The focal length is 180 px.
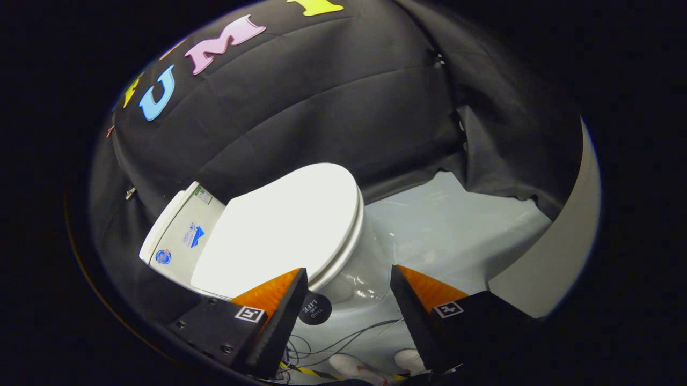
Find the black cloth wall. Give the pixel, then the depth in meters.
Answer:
[322, 96], 0.528 meters

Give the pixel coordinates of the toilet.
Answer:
[354, 268]

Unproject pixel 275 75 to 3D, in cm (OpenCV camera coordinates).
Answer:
(-25.3, -50.4, 42.5)

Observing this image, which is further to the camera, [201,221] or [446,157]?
[446,157]

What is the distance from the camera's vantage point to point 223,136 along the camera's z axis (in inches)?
21.24

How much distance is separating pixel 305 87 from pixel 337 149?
1.055 feet

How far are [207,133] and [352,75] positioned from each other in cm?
62.7

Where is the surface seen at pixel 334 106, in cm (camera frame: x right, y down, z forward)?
(-4.5, -39.7, 56.5)

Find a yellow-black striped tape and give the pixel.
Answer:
(308, 370)

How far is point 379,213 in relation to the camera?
2.668 ft

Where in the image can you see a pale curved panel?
(563,241)

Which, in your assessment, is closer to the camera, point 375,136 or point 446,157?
point 375,136

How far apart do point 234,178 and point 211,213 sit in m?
0.29

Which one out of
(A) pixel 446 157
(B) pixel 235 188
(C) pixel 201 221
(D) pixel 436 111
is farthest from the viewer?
(A) pixel 446 157

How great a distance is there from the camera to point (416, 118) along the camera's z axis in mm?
642

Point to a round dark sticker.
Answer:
(314, 309)

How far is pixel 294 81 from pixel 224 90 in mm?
282

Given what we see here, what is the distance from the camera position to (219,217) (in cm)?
47.1

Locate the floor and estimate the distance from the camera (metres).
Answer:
[456, 225], 0.589 metres

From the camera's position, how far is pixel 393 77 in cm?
49.5

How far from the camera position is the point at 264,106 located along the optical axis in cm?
50.8

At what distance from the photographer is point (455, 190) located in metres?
0.70

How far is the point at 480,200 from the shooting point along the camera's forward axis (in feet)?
1.97
